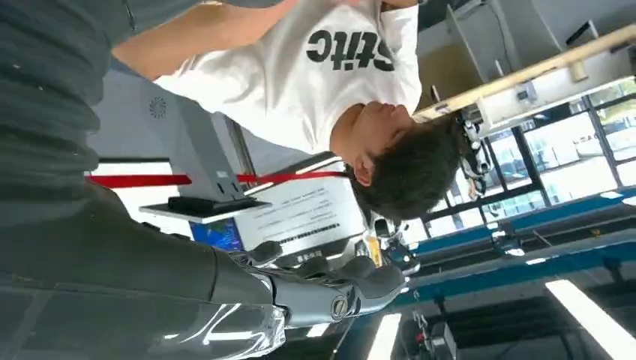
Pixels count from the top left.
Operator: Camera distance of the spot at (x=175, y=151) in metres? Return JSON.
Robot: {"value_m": 1.310}
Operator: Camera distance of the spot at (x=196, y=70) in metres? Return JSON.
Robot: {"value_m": 0.532}
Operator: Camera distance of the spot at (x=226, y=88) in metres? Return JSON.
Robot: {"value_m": 0.572}
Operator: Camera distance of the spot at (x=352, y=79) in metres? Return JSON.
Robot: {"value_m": 0.684}
